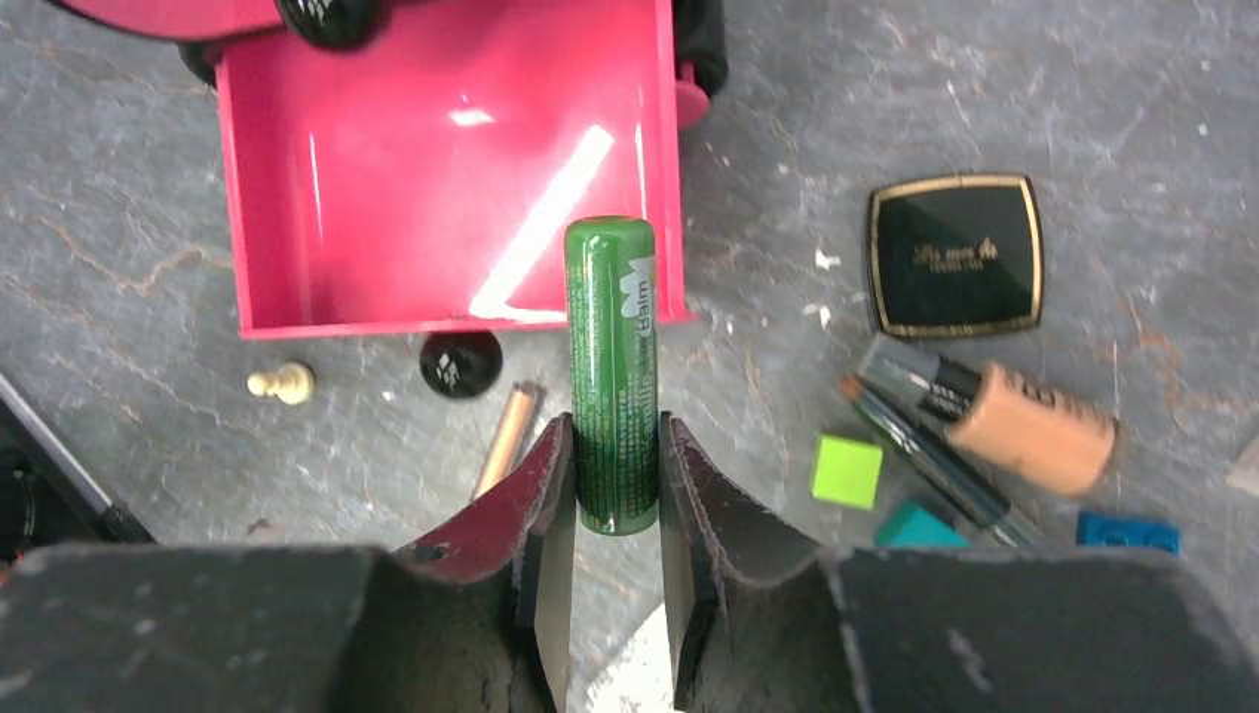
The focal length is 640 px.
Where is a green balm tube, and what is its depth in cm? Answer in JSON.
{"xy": [612, 372], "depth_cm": 12.9}
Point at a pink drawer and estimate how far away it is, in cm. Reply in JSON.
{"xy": [371, 193], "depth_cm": 26.1}
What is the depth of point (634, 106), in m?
0.233
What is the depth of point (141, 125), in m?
0.376
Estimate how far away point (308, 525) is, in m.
0.343
